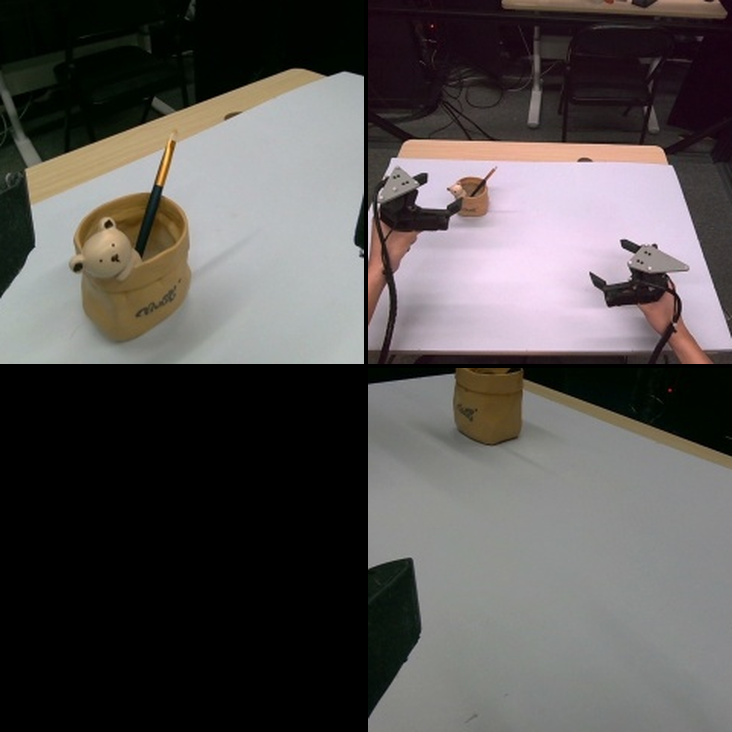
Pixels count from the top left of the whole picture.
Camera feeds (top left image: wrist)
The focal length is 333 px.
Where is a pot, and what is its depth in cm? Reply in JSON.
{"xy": [135, 295], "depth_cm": 21.3}
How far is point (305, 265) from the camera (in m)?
0.287
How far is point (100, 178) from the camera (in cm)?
39.2
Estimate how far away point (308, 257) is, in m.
0.293
